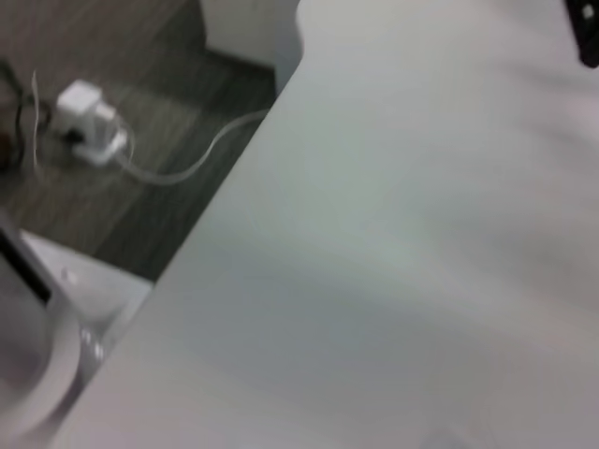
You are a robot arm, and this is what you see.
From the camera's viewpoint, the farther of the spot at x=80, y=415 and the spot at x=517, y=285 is the spot at x=517, y=285.
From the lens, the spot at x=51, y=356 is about 628 mm away.
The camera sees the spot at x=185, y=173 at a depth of 1235 mm.
